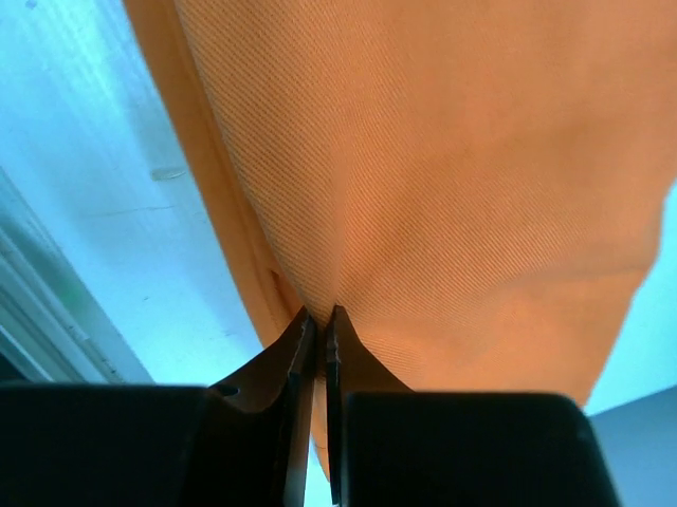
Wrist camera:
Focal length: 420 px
Compare the depth of the point at column 482, row 420 and the point at column 487, row 211. Which is farther? The point at column 487, row 211 is the farther one.
camera to the point at column 592, row 60 distance pls It's 6.5in away.
how far away is the point at column 199, row 98 from the camera in this shot It's about 5.8in away.
